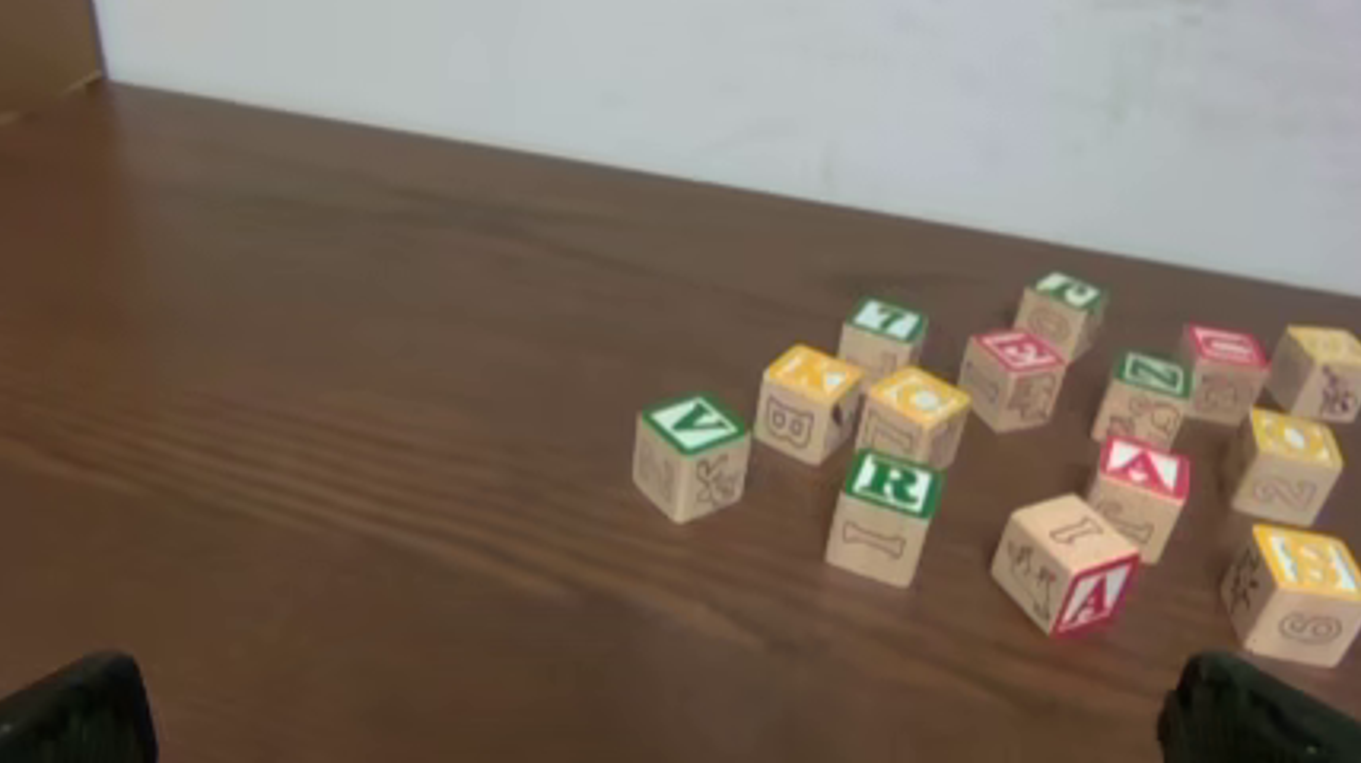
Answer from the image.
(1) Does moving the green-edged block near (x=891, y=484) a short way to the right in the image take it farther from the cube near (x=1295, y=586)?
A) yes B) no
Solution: B
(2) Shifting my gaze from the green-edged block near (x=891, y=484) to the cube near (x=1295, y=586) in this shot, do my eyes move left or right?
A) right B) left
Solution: A
